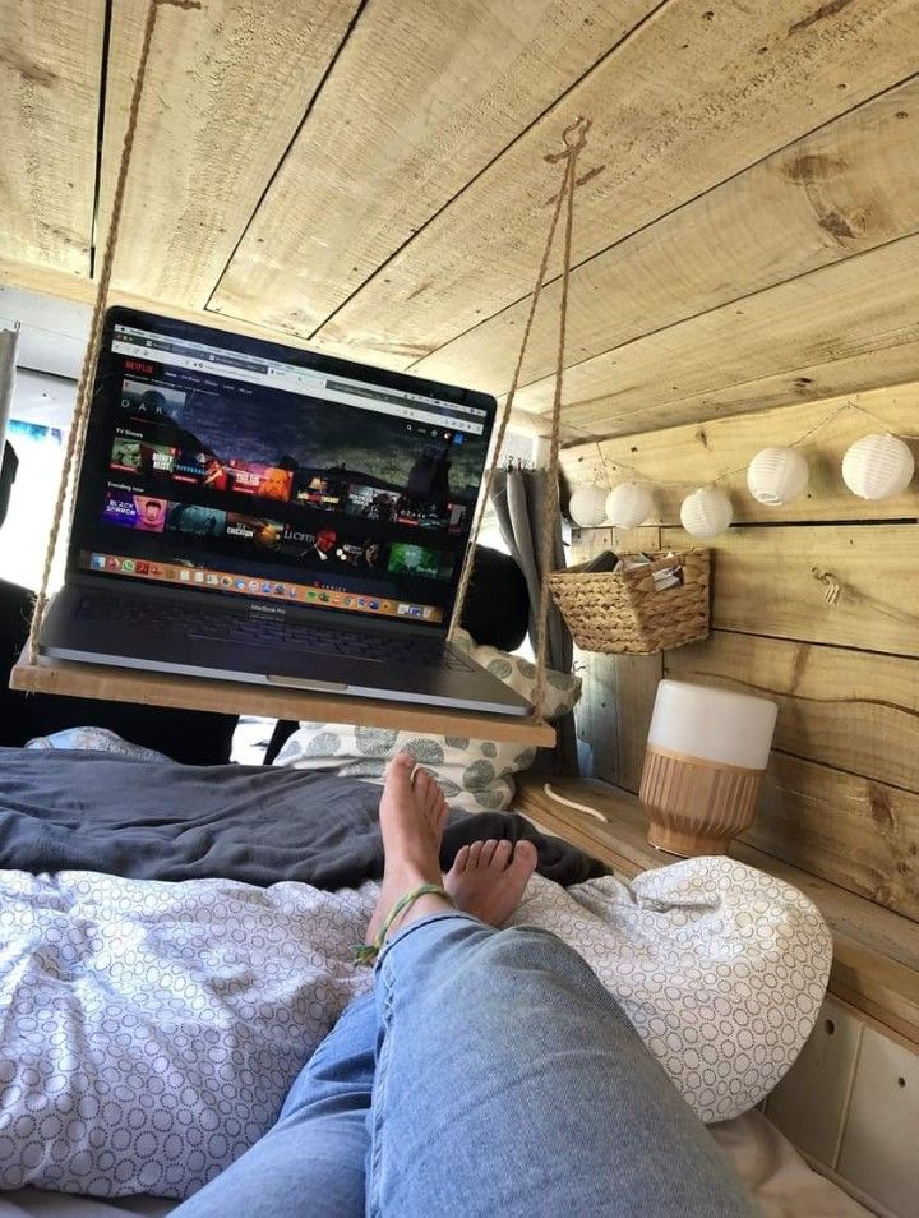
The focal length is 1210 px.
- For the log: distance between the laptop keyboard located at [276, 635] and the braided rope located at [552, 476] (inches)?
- It comes to 8.9 in.
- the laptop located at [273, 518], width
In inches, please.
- Best guess: 13.2 in.
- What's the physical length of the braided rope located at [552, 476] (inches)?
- Best guess, 16.2 in.
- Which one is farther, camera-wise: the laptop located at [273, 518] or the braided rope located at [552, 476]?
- The laptop is further.
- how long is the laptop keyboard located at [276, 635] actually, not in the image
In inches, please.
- I'd put the laptop keyboard located at [276, 635] at 11.3 in.
